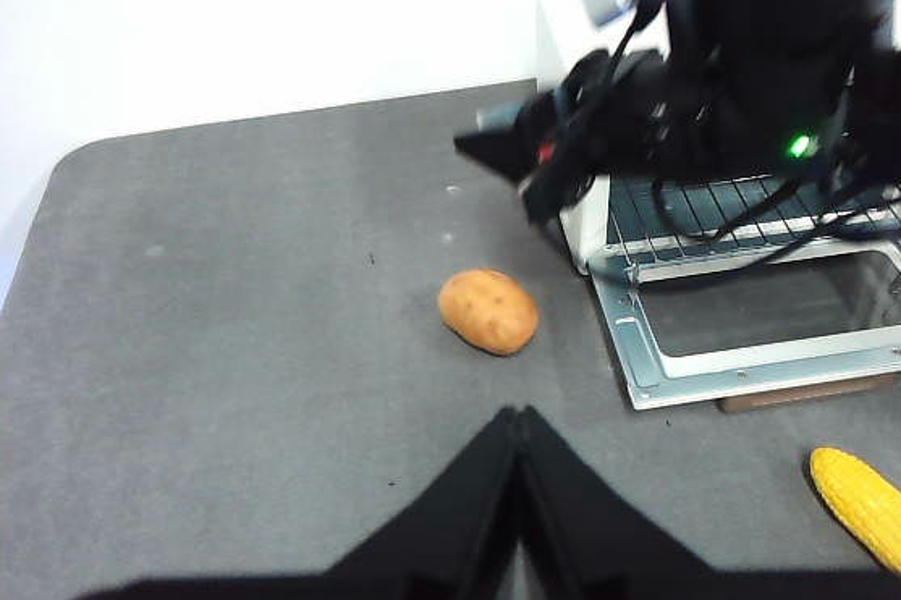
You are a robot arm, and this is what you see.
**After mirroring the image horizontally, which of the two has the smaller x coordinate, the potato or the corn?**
the corn

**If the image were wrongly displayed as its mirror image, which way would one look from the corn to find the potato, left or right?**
right

